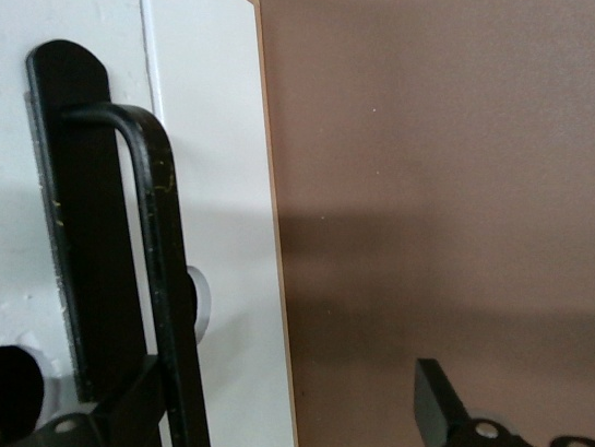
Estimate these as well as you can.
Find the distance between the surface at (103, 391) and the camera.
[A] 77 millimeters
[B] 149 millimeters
B
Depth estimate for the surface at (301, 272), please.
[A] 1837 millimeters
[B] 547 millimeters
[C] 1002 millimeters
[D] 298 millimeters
D
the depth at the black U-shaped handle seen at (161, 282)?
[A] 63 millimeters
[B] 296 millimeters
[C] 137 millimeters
C
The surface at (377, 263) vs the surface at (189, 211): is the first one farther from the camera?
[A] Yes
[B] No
A
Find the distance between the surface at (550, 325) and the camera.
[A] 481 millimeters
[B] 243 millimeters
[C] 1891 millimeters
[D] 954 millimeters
B
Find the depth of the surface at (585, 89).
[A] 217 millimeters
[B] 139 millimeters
A
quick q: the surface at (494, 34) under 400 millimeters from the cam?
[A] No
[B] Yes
B
